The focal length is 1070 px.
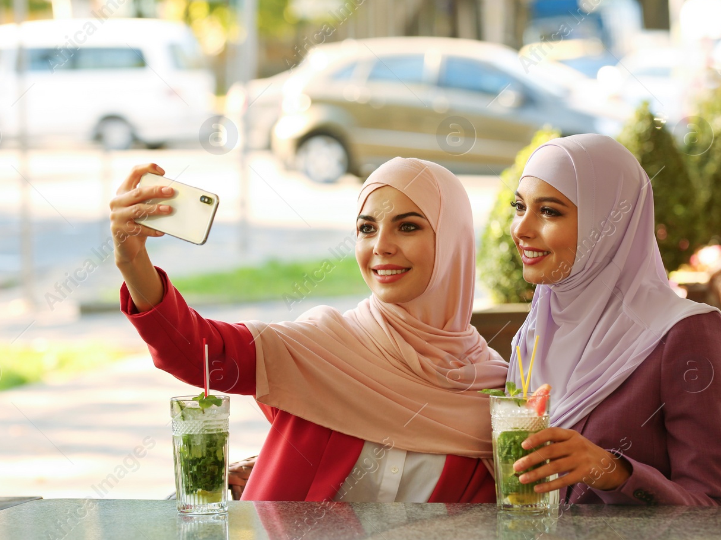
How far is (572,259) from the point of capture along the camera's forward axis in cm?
240

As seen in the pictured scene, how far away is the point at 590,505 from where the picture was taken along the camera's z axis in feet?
6.67

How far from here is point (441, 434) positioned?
8.10 feet

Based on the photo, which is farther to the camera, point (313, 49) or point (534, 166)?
point (313, 49)

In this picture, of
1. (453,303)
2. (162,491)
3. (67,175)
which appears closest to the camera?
(453,303)

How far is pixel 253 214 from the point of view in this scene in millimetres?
14603

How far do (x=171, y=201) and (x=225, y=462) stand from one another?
1.72 ft

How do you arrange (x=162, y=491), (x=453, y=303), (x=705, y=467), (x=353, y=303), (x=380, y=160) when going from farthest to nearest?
(x=380, y=160) → (x=353, y=303) → (x=162, y=491) → (x=453, y=303) → (x=705, y=467)

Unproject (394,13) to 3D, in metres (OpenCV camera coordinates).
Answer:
(0.84, -6.26, 26.05)

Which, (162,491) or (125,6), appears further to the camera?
(125,6)

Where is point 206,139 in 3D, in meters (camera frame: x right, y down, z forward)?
(-2.74, -2.31, 18.87)

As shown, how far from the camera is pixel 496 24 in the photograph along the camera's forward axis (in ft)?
110

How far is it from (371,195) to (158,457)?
3593 millimetres

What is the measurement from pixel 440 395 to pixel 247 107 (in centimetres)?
729

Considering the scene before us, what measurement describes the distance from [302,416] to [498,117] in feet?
35.7

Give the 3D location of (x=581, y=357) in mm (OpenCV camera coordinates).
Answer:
(494, 194, 2399)

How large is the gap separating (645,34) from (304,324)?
27763 mm

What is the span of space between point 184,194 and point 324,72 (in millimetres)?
11465

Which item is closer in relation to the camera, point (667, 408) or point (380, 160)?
point (667, 408)

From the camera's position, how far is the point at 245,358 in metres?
2.52

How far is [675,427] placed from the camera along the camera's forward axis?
2.23 metres

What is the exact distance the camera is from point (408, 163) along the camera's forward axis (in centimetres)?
268

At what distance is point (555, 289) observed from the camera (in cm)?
249
